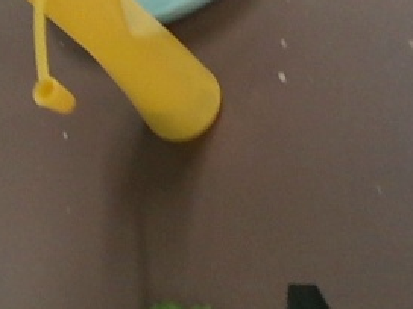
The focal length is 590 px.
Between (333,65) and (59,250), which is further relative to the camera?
(59,250)

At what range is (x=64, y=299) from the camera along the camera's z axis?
1.043 ft

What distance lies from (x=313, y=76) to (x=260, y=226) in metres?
0.085

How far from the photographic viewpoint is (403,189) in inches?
10.67

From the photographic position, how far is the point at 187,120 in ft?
1.035

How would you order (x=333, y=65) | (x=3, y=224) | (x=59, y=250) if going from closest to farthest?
(x=333, y=65), (x=59, y=250), (x=3, y=224)

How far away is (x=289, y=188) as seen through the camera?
0.293m

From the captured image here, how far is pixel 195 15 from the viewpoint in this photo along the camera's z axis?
14.47 inches

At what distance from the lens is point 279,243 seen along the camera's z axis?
284 millimetres

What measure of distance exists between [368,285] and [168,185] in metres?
0.114

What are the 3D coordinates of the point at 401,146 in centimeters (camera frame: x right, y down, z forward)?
(8.9, -0.5, 28.0)

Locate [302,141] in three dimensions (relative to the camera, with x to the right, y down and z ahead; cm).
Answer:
(4.8, -0.7, 30.1)

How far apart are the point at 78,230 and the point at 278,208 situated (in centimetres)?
11.6

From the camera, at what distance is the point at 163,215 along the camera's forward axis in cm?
31.5

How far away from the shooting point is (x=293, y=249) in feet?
0.920

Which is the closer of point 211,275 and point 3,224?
point 211,275

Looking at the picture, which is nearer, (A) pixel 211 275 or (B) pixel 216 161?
(A) pixel 211 275

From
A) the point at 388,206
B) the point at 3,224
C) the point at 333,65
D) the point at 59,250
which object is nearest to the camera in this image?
the point at 388,206

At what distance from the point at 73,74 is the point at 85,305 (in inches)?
6.13

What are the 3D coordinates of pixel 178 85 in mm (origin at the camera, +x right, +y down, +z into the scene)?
(-15, -36, 304)

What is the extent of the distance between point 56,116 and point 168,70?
0.115 meters

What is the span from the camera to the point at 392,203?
271 millimetres

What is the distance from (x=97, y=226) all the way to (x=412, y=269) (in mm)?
162
